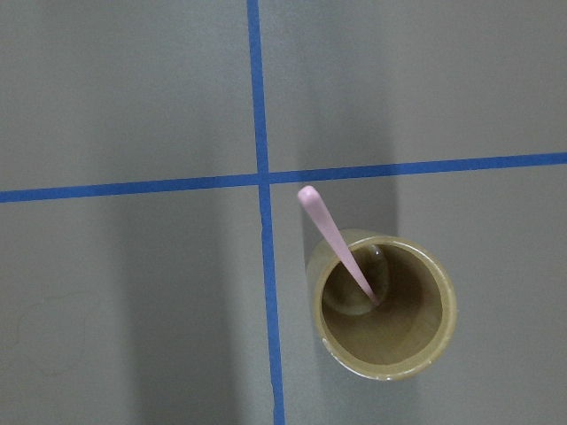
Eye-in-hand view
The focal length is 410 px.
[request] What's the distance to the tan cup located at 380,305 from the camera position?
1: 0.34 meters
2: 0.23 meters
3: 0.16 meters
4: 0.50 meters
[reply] 1
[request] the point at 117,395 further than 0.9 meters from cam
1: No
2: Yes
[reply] 1
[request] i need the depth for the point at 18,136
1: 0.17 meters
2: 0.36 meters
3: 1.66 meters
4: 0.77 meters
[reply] 2
